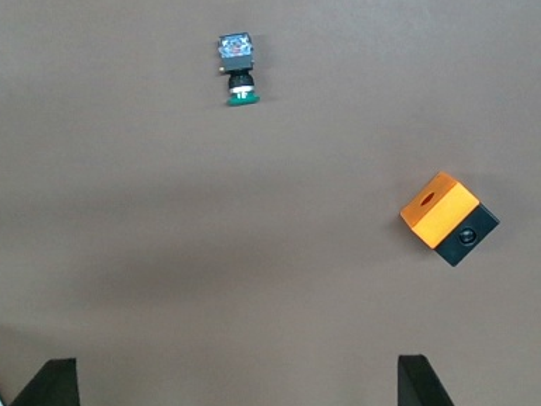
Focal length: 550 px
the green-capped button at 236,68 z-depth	61.0 cm
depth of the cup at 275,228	Cup not found
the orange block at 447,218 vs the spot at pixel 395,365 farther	The spot at pixel 395,365
